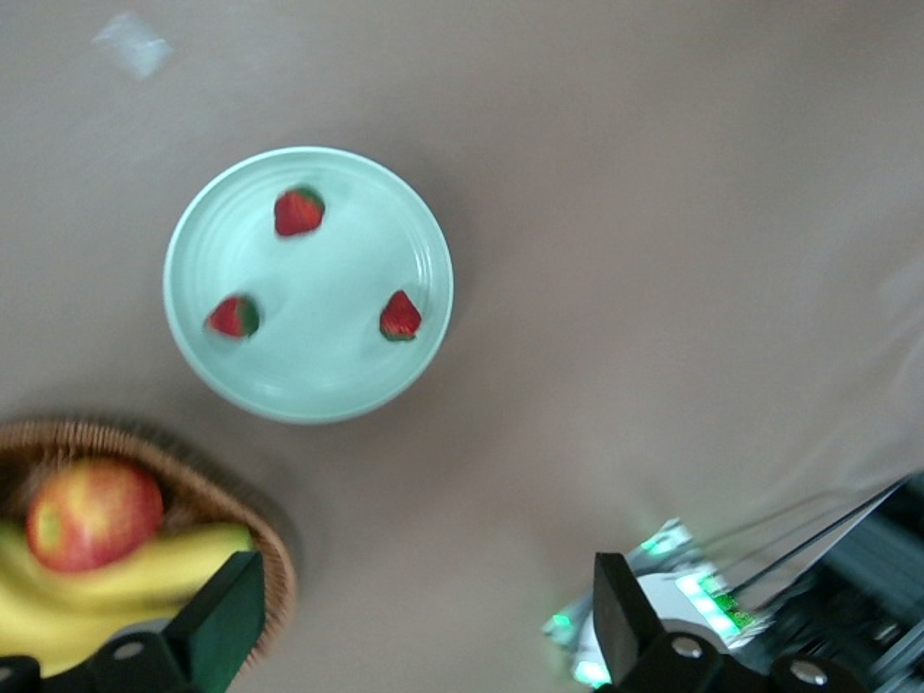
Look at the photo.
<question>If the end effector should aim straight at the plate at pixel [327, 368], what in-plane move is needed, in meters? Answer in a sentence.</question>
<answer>Move the gripper 0.099 meters left and 0.026 meters up.</answer>
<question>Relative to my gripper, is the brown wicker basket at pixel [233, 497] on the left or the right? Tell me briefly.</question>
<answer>Left!</answer>
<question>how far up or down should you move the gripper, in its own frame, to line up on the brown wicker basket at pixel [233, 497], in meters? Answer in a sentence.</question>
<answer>In the end effector's frame, the vertical correction needed to align with the brown wicker basket at pixel [233, 497] is 0.073 meters down.</answer>
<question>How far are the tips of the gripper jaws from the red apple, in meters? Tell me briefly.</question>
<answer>Estimated at 0.302 meters.</answer>
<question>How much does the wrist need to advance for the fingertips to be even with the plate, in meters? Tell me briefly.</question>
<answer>Around 0.276 meters forward.</answer>
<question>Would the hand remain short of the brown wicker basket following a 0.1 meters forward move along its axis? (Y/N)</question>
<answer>Y</answer>
